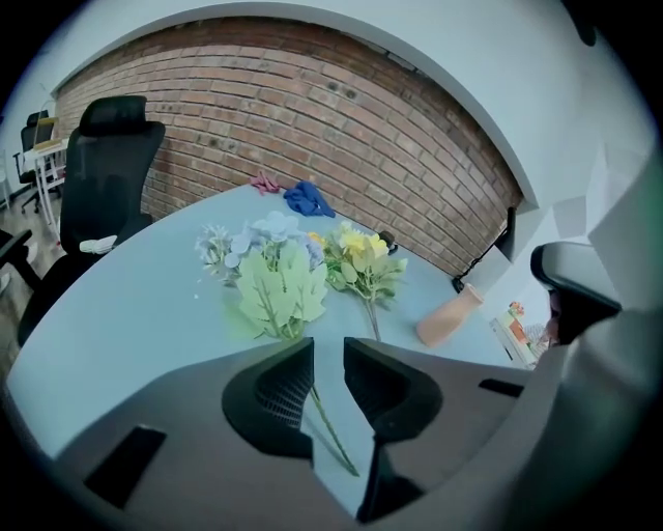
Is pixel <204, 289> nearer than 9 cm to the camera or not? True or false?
false
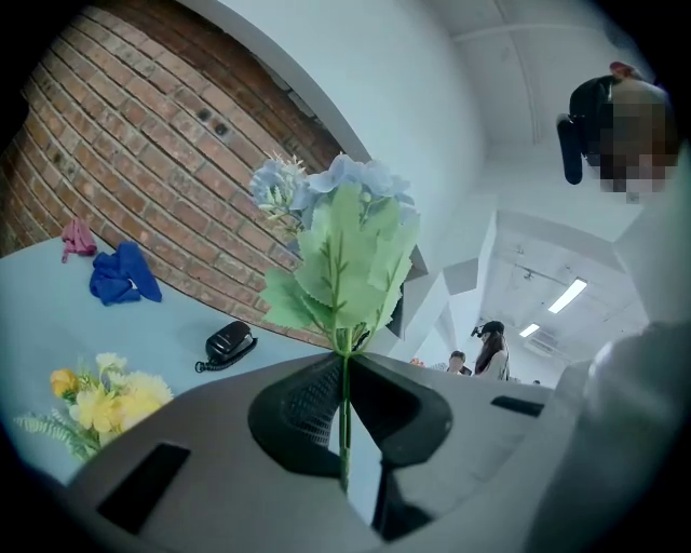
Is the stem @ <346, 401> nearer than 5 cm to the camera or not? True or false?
false
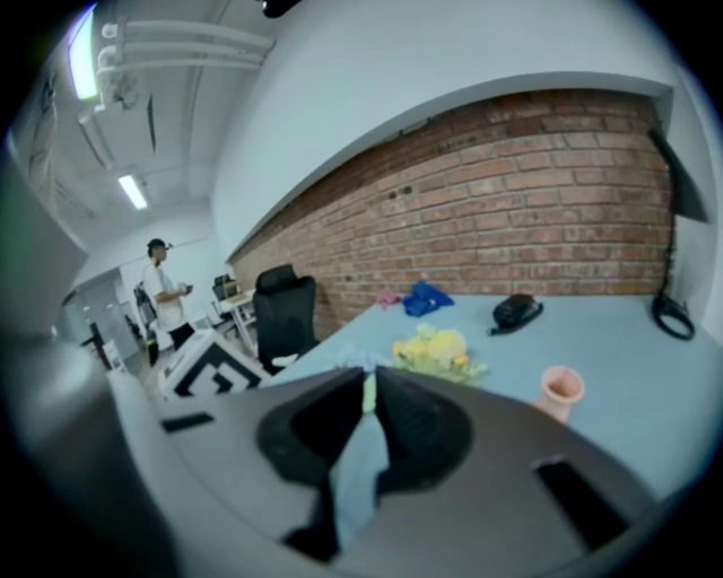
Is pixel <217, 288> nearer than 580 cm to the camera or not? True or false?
true
